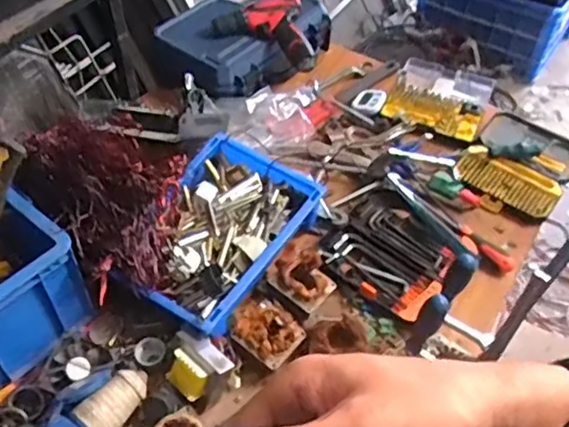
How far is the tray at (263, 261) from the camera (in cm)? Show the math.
Opposite edges: (273, 160), (175, 315)
Actual size ≈ 28.6 cm
Size in pixels = √((273 − 175)² + (315 − 160)²) = 183 px
Focal length ≈ 610 px
Distance from the camera = focal length × actual size / size in pixels = 610 × 28.6 / 183 = 95.3 cm
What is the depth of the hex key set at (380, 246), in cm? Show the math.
Opposite edges: (338, 225), (445, 313)
Actual size ≈ 22.4 cm
Size in pixels = √((445 − 338)² + (313 − 225)²) = 139 px
Distance from the camera = focal length × actual size / size in pixels = 610 × 22.4 / 139 = 98.3 cm
